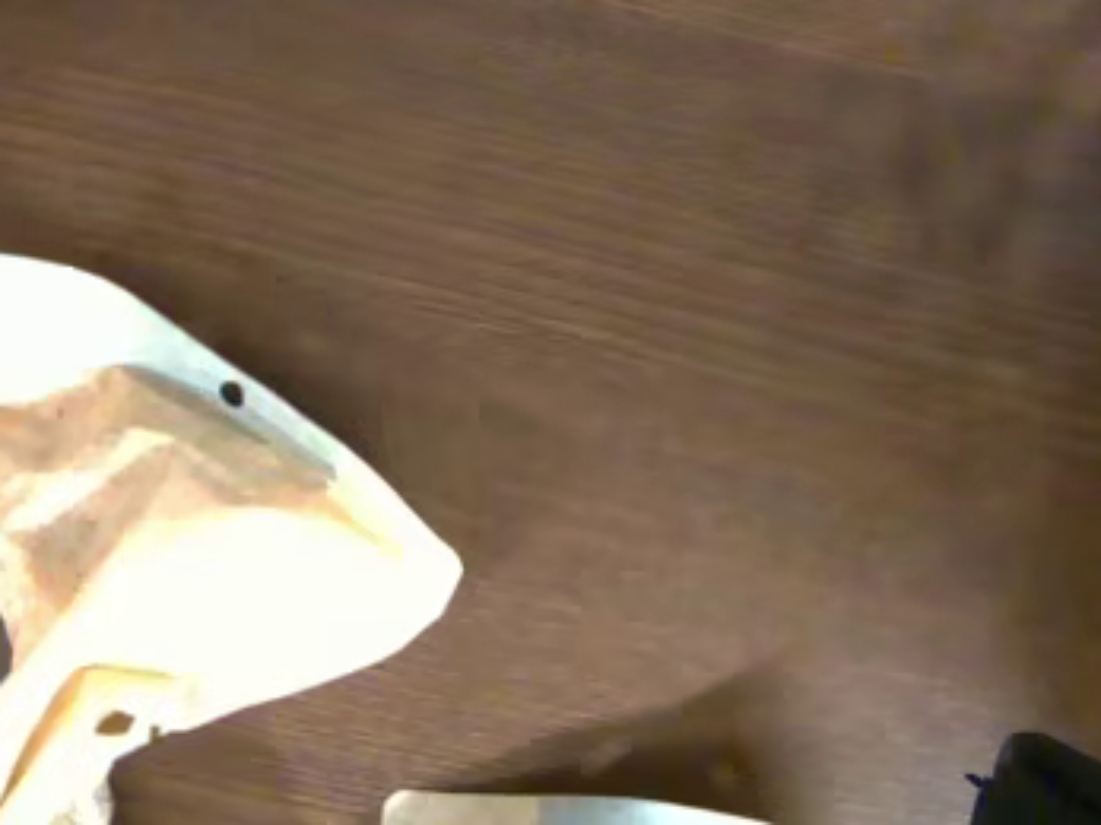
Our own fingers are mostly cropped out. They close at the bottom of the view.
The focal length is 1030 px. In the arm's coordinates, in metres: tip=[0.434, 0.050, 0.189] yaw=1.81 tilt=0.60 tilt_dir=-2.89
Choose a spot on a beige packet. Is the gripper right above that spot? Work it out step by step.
Beige packet: at (214, 569)
Where the gripper would land: (481, 651)
Gap right in the image ≈ -0.065 m
Gap up in the image ≈ 0.022 m
Image right, in the arm's axes = (cos(yaw), sin(yaw)) = (cos(1.81), sin(1.81)) = (-0.237, 0.972)
Image up, in the arm's axes = (-sin(yaw), cos(yaw)) = (-0.972, -0.237)
Move = gap right * image right + gap up * image up = -0.065 * (-0.237, 0.972) + 0.022 * (-0.972, -0.237) = (-0.006, -0.068) m
Goal = tip + move = (0.434, 0.050) + (-0.006, -0.068) = (0.428, -0.018) m
Distance to move = sqrt((-0.006)^2 + (-0.068)^2) = 0.068 m
Lined up (within 0.02 m)? 0.068 >= 0.02, so no
